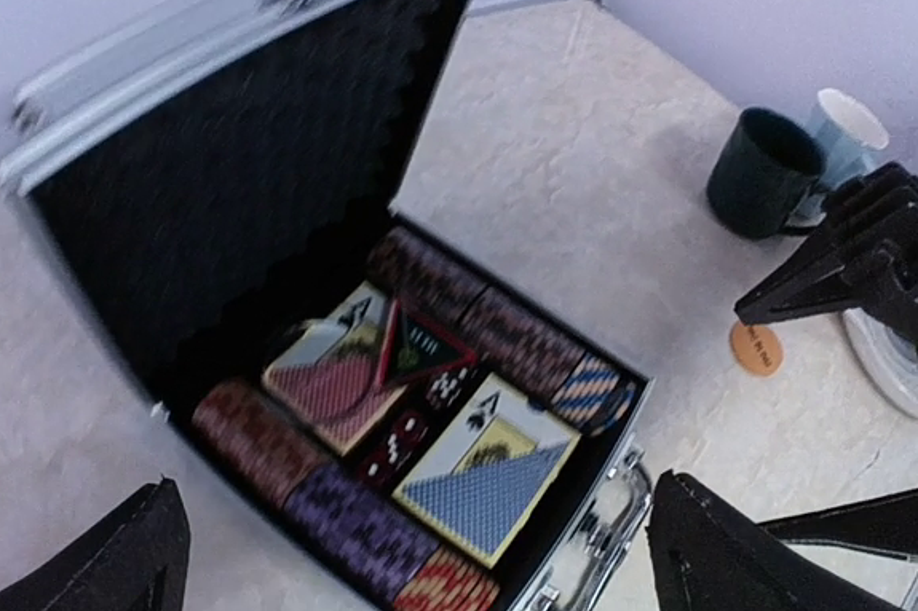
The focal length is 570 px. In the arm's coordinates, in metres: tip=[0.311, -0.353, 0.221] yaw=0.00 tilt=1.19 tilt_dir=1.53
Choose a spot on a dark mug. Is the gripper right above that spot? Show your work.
Dark mug: at (770, 161)
Spot straight below the gripper: (380, 599)
Offset right in the picture ≈ 0.293 m
Offset up in the picture ≈ 0.266 m
Picture right, in the arm's axes = (cos(yaw), sin(yaw)) = (cos(0.00), sin(0.00)) = (1.000, 0.000)
Picture up, in the arm's axes = (-sin(yaw), cos(yaw)) = (0.000, 1.000)
Move = offset right · picture right + offset up · picture up = 0.293 · (1.000, 0.000) + 0.266 · (0.000, 1.000) = (0.293, 0.266) m
Target = tip + move = (0.311, -0.353) + (0.293, 0.266) = (0.604, -0.087) m
Distance to move = √(0.293² + 0.266²) = 0.396 m
Lined up (within 0.02 m)? 0.396 ≥ 0.02, so no
